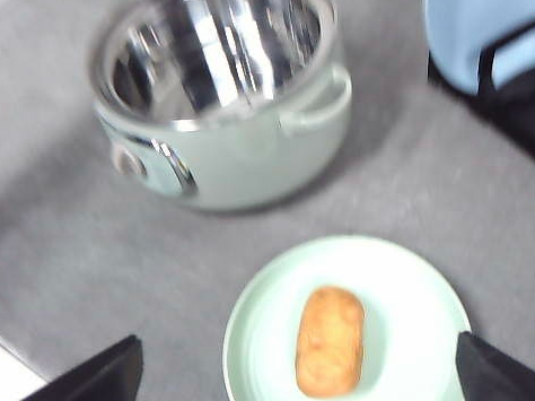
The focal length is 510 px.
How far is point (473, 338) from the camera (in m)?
0.123
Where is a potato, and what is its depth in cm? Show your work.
Position in the image: (329, 356)
Edge pixels: (328, 397), (331, 287)
Size in the image = √((331 − 328)² + (397 − 287)²) = 110 px
True size ≈ 8.3 cm
Distance = focal length × true size ÷ size in the image = 510 × 8.3 ÷ 110 = 38.5 cm
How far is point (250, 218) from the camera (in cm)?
52.7
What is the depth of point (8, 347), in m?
0.484
